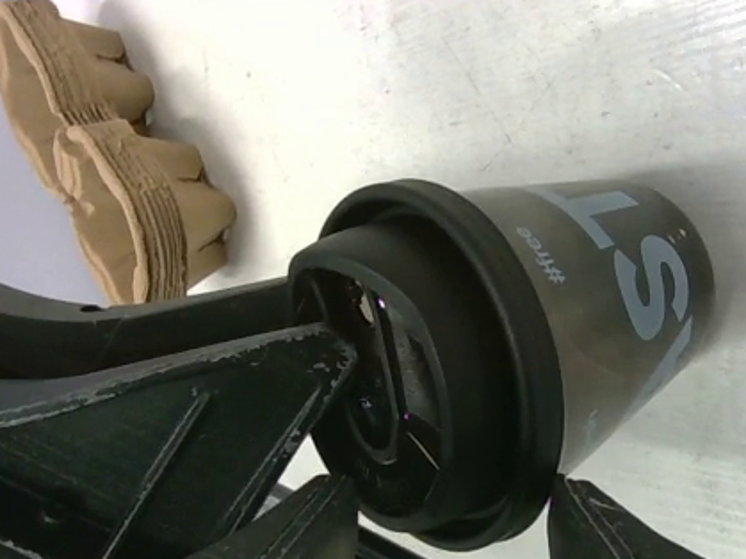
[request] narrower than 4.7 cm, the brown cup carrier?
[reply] no
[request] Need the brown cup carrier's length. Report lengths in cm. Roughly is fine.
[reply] 20 cm end to end.
